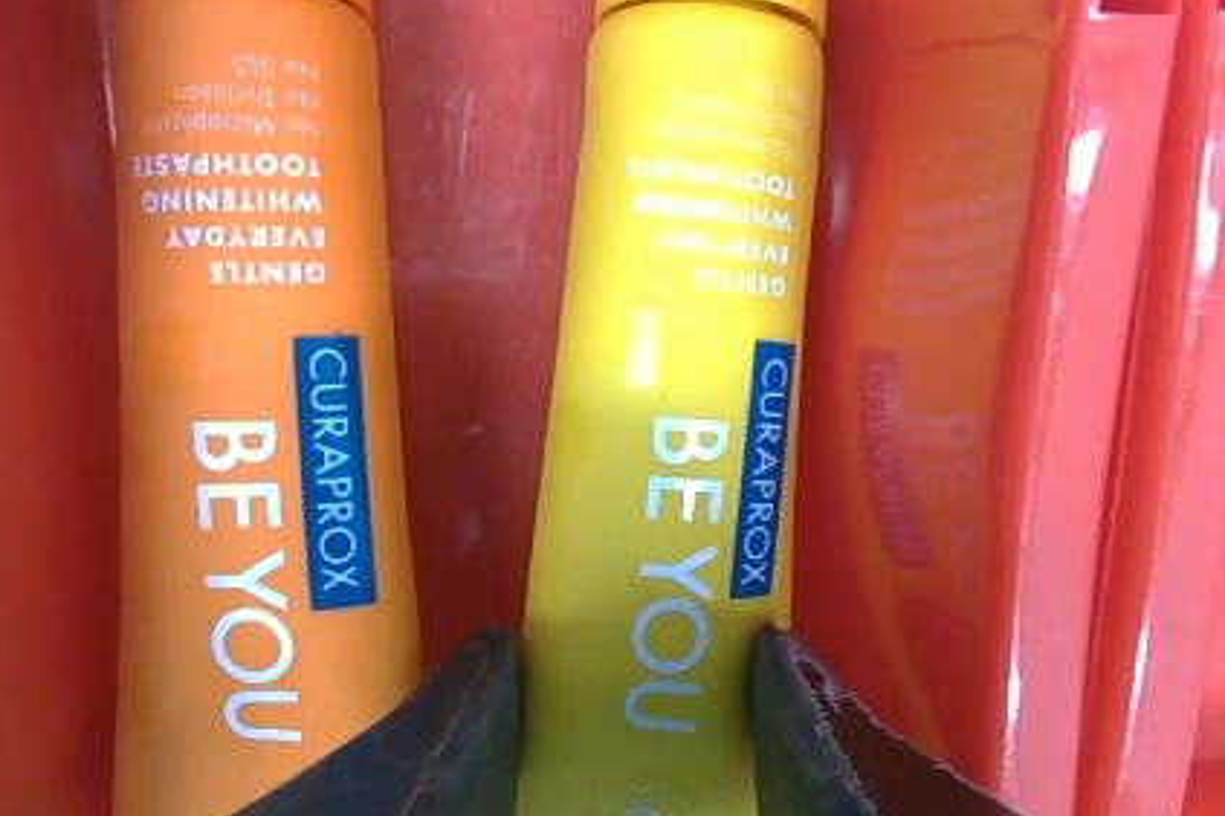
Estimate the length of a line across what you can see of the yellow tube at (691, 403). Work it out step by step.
Real span ≈ 2.9 cm
Endpoints: (555, 396), (792, 409)
Apparent span = sqrt((792 - 555)^2 + (409 - 396)^2) = 237 px
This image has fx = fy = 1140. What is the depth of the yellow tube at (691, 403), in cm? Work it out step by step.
Depth = focal length * real span / apparent span = 1140 * 2.9 / 237 = 13.9 cm
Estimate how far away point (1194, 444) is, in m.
0.102
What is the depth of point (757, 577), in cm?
14.1
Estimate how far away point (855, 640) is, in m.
0.141
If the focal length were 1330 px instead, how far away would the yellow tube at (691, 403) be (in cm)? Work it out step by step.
Depth = focal length * real span / apparent span = 1330 * 2.9 / 237 = 16.3 cm
